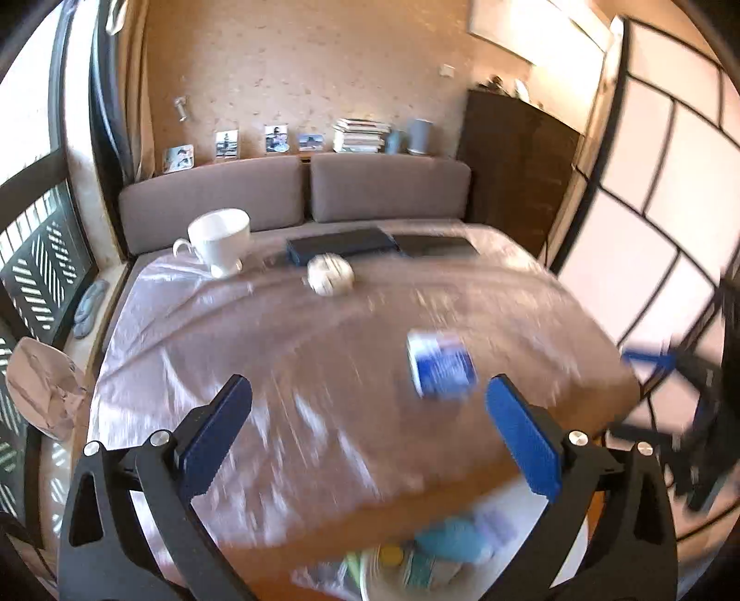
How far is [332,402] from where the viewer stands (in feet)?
0.76

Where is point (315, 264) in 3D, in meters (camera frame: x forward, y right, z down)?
(0.342, -0.063, -0.048)

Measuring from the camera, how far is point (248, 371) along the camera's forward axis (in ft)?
0.80

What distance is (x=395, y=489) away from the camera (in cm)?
17.8

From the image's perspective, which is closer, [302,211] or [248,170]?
[248,170]

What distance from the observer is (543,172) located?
4.690ft

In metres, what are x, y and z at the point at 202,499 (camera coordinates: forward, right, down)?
(0.147, -0.122, 0.145)

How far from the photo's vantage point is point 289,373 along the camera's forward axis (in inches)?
9.76

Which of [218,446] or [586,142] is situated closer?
[218,446]

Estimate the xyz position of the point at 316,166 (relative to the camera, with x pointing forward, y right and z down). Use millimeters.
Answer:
(1212, -237, -645)

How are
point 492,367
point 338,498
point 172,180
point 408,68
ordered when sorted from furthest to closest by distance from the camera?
point 408,68
point 172,180
point 492,367
point 338,498

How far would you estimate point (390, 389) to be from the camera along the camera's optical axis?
0.812 ft

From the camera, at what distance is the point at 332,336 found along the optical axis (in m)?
0.29

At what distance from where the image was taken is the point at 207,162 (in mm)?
1159

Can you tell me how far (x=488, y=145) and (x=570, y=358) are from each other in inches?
61.81

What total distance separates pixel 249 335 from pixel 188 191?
1.13 meters

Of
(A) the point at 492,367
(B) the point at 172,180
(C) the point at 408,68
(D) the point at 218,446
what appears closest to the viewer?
(D) the point at 218,446

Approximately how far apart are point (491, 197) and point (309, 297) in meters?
1.55

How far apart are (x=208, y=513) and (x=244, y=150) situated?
59.94 inches

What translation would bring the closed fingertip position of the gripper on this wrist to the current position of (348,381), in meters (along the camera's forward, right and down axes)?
(0.120, -0.016, 0.035)

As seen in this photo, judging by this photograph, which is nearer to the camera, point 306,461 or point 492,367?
point 306,461

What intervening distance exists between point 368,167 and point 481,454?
4.374ft

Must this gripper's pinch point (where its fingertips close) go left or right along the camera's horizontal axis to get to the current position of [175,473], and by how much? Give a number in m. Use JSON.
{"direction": "left", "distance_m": 0.051}

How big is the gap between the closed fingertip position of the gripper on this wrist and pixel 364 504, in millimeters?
116

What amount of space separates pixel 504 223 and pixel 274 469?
1820 millimetres

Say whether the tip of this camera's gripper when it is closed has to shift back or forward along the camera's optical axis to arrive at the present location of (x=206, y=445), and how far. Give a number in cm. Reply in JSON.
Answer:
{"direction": "back", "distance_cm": 6.4}

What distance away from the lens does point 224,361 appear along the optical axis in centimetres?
24.6
